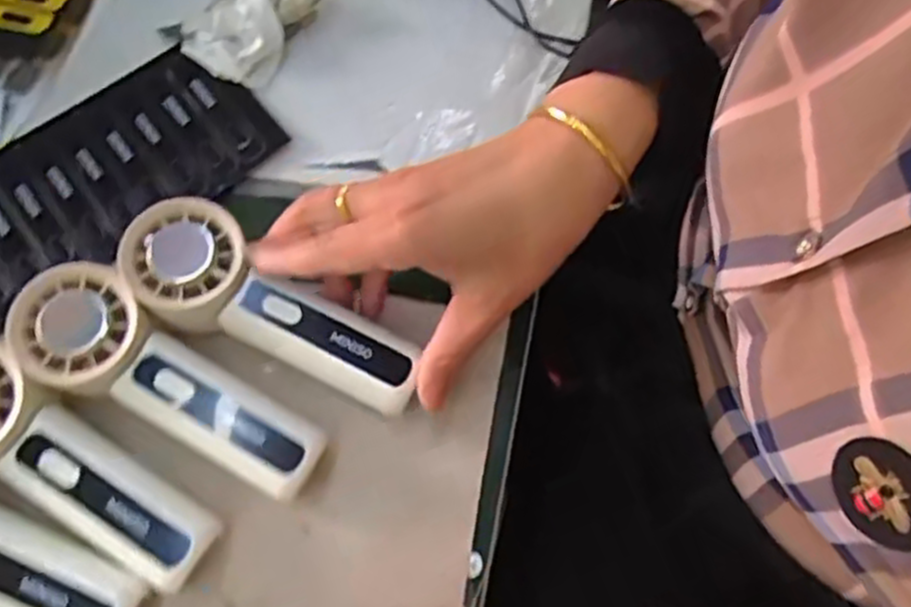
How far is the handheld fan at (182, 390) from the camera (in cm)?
37.5
